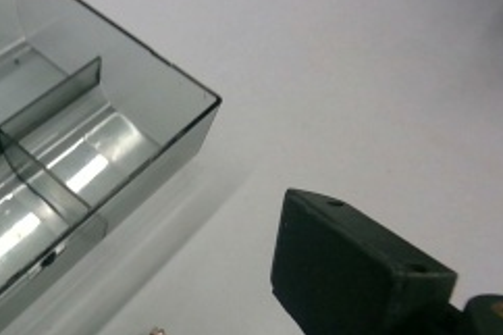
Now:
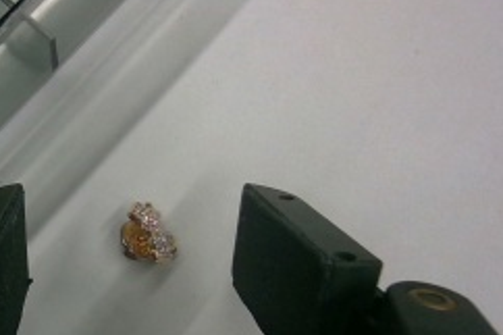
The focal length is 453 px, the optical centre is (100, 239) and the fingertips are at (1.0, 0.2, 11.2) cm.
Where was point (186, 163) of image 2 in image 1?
[187, 305]
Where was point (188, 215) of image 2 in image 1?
out of view
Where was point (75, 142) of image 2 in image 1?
[111, 287]
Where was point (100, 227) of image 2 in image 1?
out of view
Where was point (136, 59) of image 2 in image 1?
[152, 236]
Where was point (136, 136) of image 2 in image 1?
[152, 285]
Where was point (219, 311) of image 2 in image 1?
out of view
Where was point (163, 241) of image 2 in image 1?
out of view
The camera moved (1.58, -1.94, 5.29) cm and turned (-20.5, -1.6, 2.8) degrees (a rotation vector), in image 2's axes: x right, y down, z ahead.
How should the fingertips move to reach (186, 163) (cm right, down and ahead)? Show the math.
Same point in image 1: (187, 305)
Lens distortion: small
Corrected for the turn = (187, 305) rotated by (20.5, 1.6, -2.8) degrees = (201, 136)
Disparity in y = 136 - 163 = -27 px
Pixels from centre = 136 - 239 = -103 px
Depth = (focal length * move down - pixels from centre * move ahead) / disparity = (453 * (-1.94) - (-103) * 5.29) / (-27) = (-878.82 - (-544.87)) / (-27) = -333.95 / (-27) = 12.4 cm
Right of the camera = (x - centre x) * depth / focal length = (186 - 100) * 12.4 / 453 = 2.4 cm
Down from the camera = (y - centre y) * depth / focal length = (163 - 239) * 12.4 / 453 = -2.1 cm
From the fingertips = (right, down, depth) - fingertips = (2.4, -2.1, 12.4) - (1.0, 0.2, 11.2) = (1.4, -2.3, 1.2) cm
Between the fingers? no
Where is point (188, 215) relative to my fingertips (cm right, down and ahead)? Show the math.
Same point in image 1: out of view, so can't triangulate
Depth by eye ≈ 12.3 cm
Right of the camera = (x - centre x) * depth / focal length = (188 - 100) * 12.3 / 453 = 2.4 cm
Down from the camera = (y - centre y) * depth / focal length = (215 - 239) * 12.3 / 453 = -0.7 cm
From the fingertips = (right, down, depth) - fingertips = (2.4, -0.7, 12.3) - (1.0, 0.2, 11.2) = (1.4, -0.9, 1.1) cm
Between the fingers? maybe
